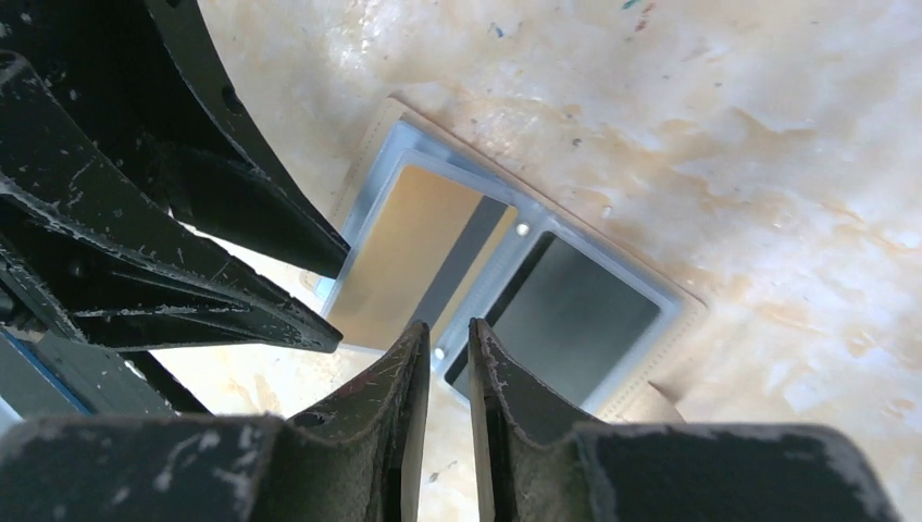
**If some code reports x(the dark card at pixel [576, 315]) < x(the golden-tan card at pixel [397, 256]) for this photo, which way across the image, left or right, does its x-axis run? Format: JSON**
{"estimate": "left"}

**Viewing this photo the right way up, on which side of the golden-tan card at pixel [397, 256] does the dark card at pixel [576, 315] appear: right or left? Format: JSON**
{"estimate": "right"}

